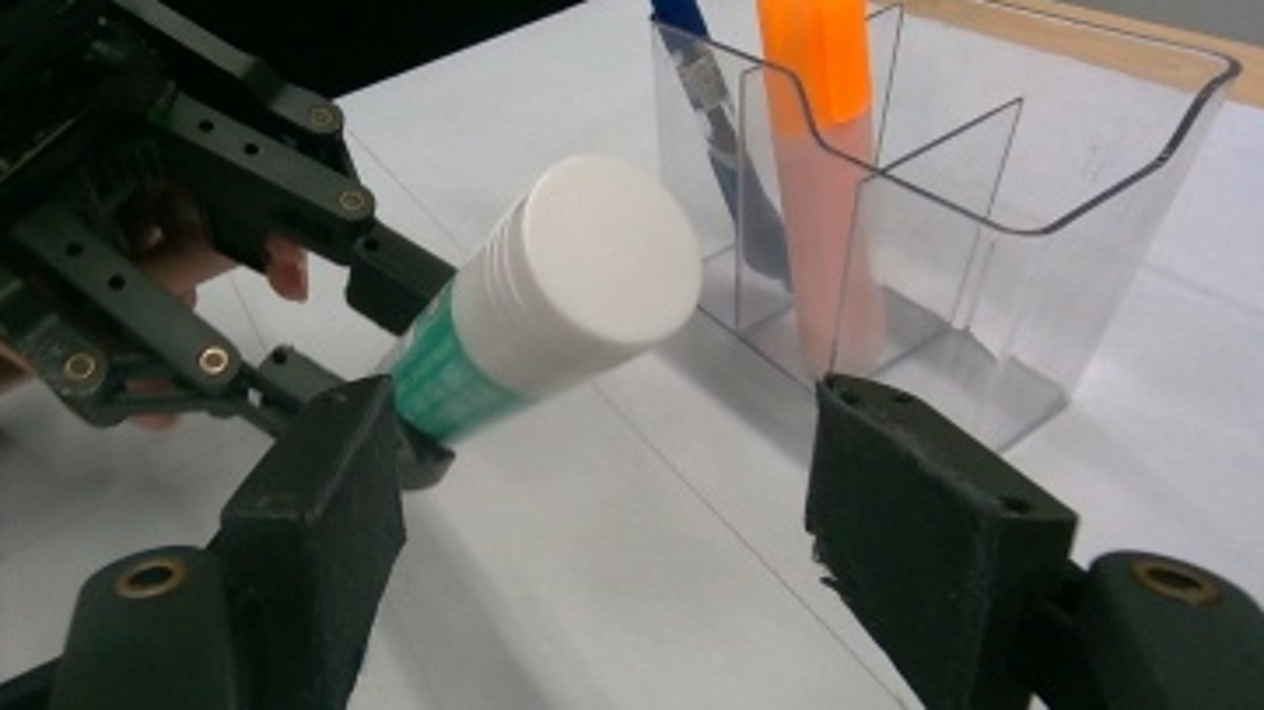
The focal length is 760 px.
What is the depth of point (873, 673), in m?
0.180
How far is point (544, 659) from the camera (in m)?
0.196
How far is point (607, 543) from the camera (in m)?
0.217
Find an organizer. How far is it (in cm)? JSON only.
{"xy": [1041, 117], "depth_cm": 19.5}
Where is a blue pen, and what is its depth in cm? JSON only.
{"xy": [677, 5], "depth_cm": 21.6}
